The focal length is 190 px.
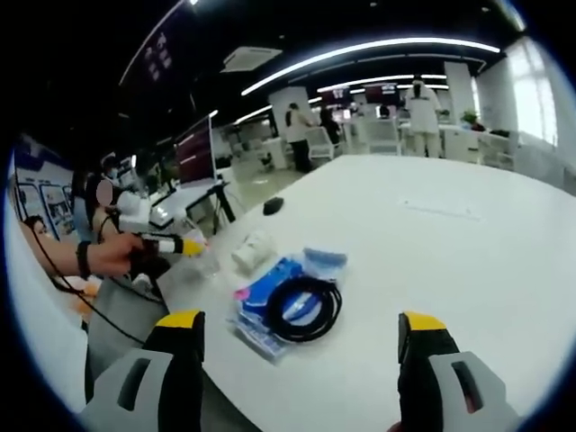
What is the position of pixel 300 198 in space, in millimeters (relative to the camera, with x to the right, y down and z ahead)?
(14, -95, 685)

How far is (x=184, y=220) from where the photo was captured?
14.10 inches

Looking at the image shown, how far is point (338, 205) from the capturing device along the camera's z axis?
1.849 ft

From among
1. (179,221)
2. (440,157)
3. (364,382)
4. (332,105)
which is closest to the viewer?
(364,382)

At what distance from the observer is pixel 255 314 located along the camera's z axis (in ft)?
0.853

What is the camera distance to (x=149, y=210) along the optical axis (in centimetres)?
28.4

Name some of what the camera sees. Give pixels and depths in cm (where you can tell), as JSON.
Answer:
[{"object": "thin white strip", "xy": [432, 210], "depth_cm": 42.0}, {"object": "blue packet", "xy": [268, 290], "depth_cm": 31.0}, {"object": "cable", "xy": [301, 308]}, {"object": "white container", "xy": [252, 250], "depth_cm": 40.5}]

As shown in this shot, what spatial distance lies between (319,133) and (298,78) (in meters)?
2.871

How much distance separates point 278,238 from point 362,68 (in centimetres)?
571.5

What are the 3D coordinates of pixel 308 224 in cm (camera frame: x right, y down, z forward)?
(3.3, 0.0, 51.5)

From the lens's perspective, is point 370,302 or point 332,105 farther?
point 332,105

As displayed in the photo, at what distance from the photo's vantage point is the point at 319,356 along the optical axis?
0.687 ft

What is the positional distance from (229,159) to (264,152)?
1098 mm

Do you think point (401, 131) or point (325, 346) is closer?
point (325, 346)

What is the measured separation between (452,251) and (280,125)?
5.145 m

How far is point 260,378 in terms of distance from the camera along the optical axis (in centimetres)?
19.3

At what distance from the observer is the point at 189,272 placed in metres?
0.451

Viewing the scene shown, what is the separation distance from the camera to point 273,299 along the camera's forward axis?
0.900 feet
